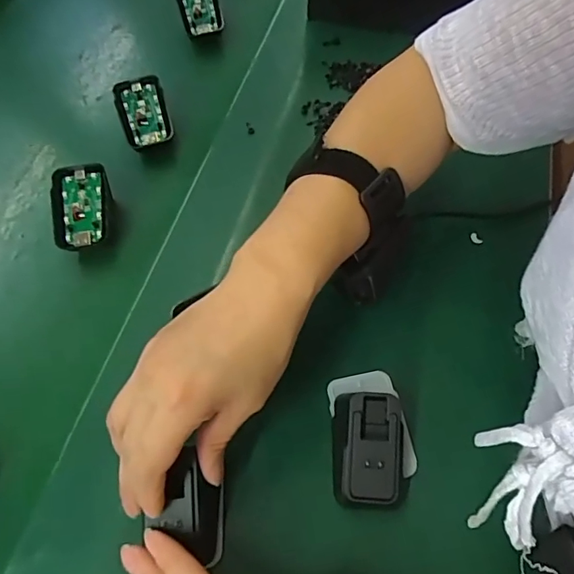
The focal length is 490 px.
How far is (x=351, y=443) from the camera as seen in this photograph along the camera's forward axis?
291 mm

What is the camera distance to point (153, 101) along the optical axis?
1.475ft

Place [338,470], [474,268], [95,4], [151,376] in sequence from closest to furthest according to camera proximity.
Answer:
[151,376] → [338,470] → [474,268] → [95,4]

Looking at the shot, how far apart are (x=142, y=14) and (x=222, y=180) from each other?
0.456m

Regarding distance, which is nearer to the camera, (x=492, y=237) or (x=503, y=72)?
(x=503, y=72)

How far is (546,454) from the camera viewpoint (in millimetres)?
201

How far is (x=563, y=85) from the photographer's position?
0.259 m

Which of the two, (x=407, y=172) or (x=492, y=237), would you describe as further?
(x=492, y=237)

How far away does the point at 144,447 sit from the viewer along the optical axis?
23.5 cm

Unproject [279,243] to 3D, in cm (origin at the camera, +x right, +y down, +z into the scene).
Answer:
(-0.4, -2.3, 26.5)

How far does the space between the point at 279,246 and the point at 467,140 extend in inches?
5.76

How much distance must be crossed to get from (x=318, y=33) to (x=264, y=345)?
1.355 ft

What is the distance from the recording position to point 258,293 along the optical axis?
256 millimetres

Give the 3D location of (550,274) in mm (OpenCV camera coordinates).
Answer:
(131, -6, 247)

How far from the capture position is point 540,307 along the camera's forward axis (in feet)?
0.828

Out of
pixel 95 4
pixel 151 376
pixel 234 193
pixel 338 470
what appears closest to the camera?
pixel 151 376

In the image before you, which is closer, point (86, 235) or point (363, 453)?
point (363, 453)

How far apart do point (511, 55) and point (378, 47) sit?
276 millimetres

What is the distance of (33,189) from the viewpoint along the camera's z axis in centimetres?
43.1

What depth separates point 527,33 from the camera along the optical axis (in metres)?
0.254

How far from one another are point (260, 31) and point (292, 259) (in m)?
0.390

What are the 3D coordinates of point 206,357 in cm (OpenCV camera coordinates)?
(-3.9, 3.4, 23.7)

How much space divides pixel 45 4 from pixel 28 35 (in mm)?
56
